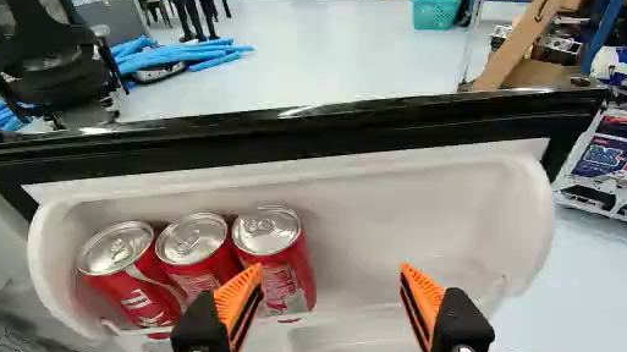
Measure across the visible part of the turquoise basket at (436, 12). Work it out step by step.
Actual size ≈ 54.3 cm
Endpoints: (411, 12), (460, 12)
Size in pixels = 460 − 411 = 49 px
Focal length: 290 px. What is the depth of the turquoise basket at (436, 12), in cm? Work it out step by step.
Depth = focal length × actual size / size in pixels = 290 × 54.3 / 49 = 321.4 cm
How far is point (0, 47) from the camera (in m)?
1.218
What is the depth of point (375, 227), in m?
0.270
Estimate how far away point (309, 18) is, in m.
4.252
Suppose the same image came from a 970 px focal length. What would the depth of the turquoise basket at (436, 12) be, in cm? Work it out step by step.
Depth = focal length × actual size / size in pixels = 970 × 54.3 / 49 = 1074.9 cm
